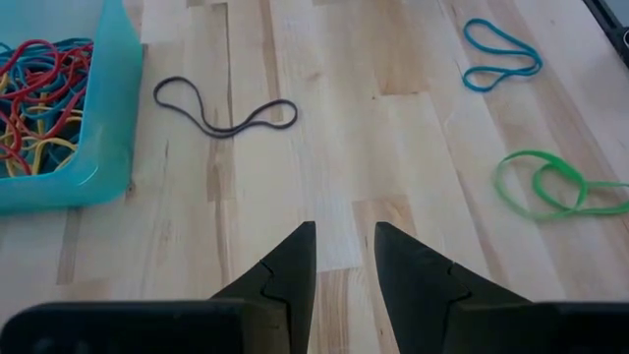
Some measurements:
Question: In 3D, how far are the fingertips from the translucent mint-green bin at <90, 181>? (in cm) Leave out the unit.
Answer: 18.9

